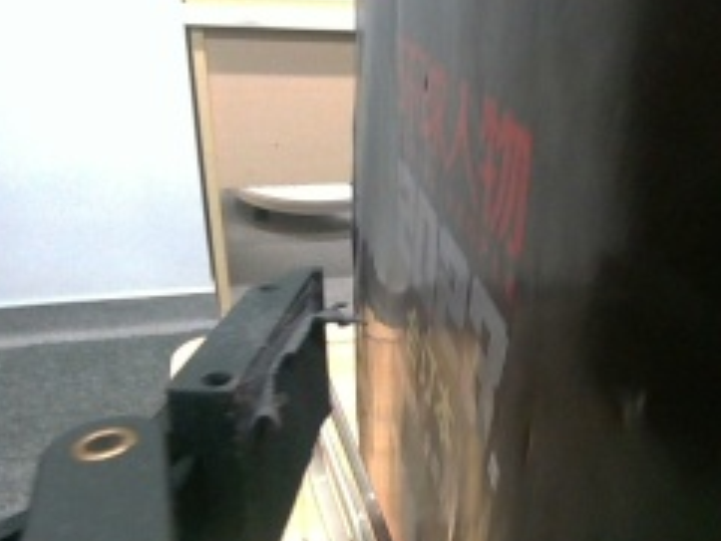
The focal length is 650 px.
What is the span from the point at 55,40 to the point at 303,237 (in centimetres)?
87.6

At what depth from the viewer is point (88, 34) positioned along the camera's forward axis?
4.433ft

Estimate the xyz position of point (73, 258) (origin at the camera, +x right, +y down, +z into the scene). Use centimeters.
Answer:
(-63.7, -2.7, 156.1)

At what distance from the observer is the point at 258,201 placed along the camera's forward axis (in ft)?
6.83

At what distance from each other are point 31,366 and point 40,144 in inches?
19.01

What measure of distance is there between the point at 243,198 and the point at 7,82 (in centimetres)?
83.4

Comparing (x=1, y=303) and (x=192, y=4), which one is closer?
(x=192, y=4)

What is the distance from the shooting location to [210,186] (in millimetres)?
1527

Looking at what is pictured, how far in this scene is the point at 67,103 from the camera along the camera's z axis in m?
1.40

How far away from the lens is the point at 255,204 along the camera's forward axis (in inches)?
83.48

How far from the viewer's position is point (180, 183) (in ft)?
4.98

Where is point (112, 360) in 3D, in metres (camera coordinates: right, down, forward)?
(-0.550, 0.203, 1.550)

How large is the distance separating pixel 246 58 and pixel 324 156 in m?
0.27

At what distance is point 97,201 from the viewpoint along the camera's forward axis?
1.51 meters

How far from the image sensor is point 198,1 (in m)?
1.36

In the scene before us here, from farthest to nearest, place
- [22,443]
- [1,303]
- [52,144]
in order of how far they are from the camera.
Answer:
1. [1,303]
2. [52,144]
3. [22,443]

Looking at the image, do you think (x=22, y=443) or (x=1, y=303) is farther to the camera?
(x=1, y=303)
